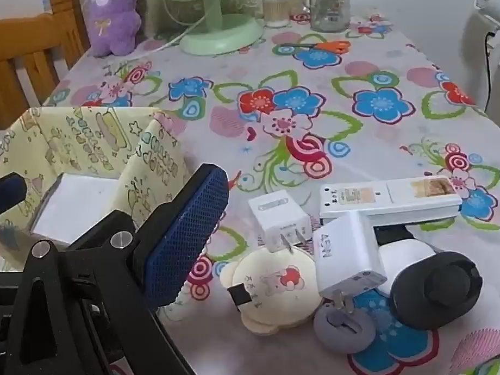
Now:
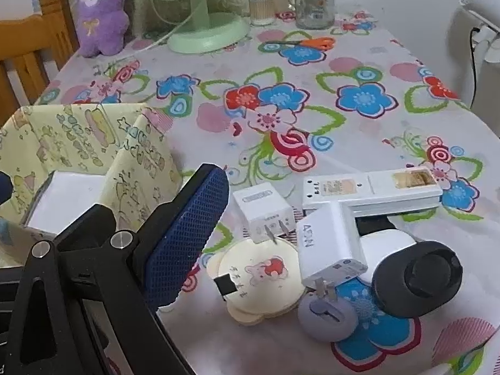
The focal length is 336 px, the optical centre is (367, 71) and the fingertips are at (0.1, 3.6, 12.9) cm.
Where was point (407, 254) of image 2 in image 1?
[427, 265]
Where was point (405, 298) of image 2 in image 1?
[424, 310]
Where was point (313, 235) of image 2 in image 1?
[331, 245]
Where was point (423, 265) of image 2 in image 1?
[443, 276]
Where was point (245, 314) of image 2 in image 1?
[259, 324]
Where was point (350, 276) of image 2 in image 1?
[368, 287]
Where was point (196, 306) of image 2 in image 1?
[208, 315]
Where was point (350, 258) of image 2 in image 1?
[369, 270]
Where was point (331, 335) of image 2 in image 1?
[348, 347]
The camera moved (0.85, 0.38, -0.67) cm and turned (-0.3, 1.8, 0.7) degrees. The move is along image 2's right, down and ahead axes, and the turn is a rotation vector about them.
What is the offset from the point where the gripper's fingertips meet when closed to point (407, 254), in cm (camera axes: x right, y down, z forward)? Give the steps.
In image 1: (427, 265)
Lens distortion: too large to triangulate
Estimated depth ≈ 22.3 cm
Right of the camera ≈ 3.0 cm
Down from the camera ≈ 13.6 cm
From the fingertips = (right, down, depth) − fingertips = (3.0, 13.6, 22.3) − (0.1, 3.6, 12.9) = (2.9, 10.0, 9.4) cm
Would closing now pinch that exact spot? no
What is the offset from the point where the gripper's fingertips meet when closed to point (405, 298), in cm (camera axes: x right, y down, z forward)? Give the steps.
In image 1: (424, 310)
Lens distortion: too large to triangulate
Estimated depth ≈ 19.5 cm
Right of the camera ≈ 2.6 cm
Down from the camera ≈ 15.9 cm
From the fingertips = (right, down, depth) − fingertips = (2.6, 15.9, 19.5) − (0.1, 3.6, 12.9) = (2.5, 12.3, 6.6) cm
Would closing now pinch that exact spot? no
